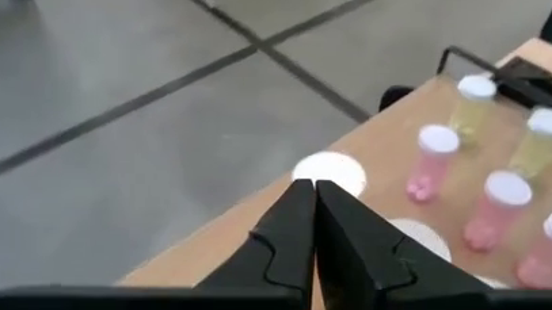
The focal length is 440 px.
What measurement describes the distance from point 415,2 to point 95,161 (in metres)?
1.893

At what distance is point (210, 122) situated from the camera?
1.813 m

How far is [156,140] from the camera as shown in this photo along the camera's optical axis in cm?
174.4

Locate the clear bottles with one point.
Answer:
(431,165)

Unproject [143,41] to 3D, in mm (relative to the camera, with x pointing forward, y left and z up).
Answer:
(2203, 676, 580)

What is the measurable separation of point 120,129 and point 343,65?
1.041 metres

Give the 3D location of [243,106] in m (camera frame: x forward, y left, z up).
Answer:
(1.875, 0.139, 0.210)

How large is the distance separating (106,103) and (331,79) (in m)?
0.999

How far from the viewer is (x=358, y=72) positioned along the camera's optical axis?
201.3 cm

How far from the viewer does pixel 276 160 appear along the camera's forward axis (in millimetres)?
1673

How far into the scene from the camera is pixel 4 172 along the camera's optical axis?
1.642 meters

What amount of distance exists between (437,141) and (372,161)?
3.06 inches

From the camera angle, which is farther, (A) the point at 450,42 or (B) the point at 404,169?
(A) the point at 450,42

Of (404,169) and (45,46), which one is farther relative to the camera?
(45,46)

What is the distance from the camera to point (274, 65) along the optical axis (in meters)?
2.063

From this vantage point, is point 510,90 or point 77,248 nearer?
point 510,90

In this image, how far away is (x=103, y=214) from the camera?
1.515 meters

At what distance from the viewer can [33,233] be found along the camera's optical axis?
4.809 ft
